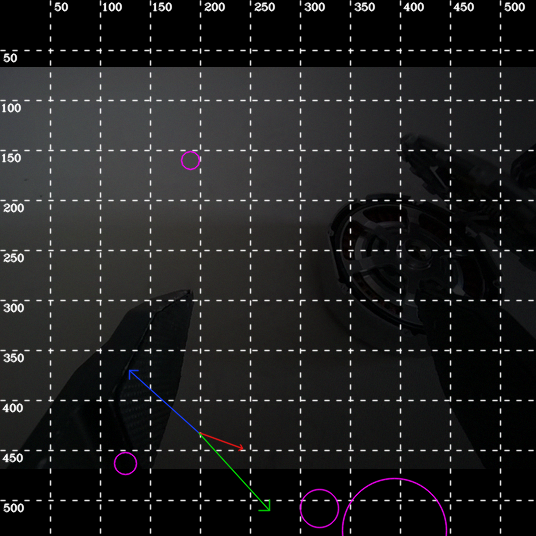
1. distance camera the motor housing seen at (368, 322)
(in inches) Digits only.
6.2
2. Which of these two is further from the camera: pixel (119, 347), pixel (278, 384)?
pixel (278, 384)
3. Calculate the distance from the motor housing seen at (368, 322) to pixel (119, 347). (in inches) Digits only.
4.7
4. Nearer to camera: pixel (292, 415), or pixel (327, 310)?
pixel (292, 415)
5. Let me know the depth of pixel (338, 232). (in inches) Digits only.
7.0
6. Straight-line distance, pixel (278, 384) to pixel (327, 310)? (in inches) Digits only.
2.0
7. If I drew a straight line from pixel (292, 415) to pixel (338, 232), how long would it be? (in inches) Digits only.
3.7
